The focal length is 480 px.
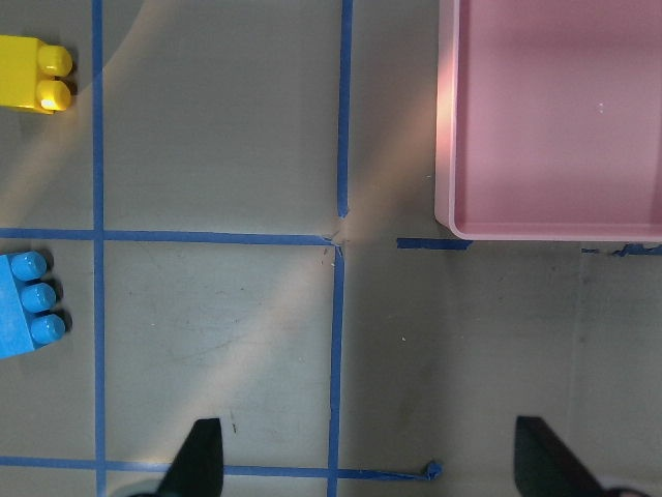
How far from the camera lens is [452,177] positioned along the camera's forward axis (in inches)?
14.72

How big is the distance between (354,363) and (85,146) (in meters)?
0.341

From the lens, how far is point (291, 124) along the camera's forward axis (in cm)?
46.5

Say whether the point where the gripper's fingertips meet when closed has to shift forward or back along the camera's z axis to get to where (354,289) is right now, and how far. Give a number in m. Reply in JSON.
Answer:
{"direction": "forward", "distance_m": 0.316}

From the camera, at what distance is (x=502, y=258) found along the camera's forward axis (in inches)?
18.56

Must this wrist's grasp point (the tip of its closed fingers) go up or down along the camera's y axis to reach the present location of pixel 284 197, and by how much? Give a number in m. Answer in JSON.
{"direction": "up", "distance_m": 0.110}

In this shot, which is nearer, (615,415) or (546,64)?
(546,64)

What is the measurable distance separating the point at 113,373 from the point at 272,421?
0.169 m

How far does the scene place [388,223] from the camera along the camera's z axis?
0.471m

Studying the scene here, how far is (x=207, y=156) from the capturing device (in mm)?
468

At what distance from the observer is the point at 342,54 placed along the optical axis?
0.459 m

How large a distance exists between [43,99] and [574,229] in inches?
19.82

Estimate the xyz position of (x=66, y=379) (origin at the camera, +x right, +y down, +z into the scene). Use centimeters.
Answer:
(-27.2, 13.1, 48.8)

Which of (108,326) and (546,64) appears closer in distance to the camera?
(546,64)

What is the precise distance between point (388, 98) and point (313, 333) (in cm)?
24.1

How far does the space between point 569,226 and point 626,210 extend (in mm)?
56

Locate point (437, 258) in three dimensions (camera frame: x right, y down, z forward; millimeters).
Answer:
(102, 8, 472)

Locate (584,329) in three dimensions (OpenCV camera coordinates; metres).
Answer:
(0.250, 0.079, 0.477)

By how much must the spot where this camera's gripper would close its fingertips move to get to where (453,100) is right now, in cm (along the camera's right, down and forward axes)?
(8.0, -17.3, 21.1)

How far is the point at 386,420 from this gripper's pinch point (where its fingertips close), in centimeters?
34.9

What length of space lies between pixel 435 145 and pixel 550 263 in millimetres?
162

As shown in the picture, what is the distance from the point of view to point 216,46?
460 millimetres

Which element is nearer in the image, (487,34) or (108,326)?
(487,34)

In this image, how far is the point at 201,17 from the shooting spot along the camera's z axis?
458 mm

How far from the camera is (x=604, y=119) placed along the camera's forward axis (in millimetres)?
457
